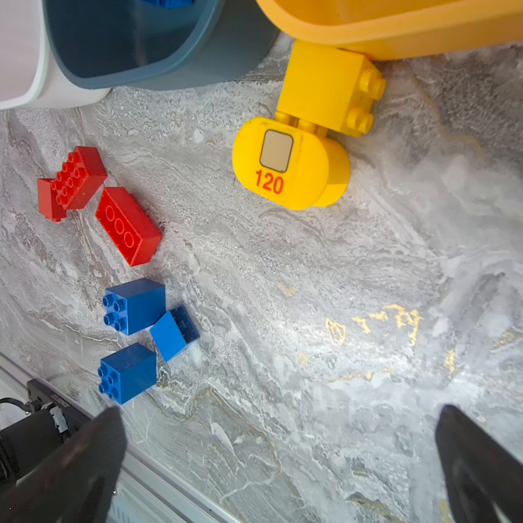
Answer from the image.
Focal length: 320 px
fingertips to the yellow tub at (x=434, y=21) ... 0.122 m
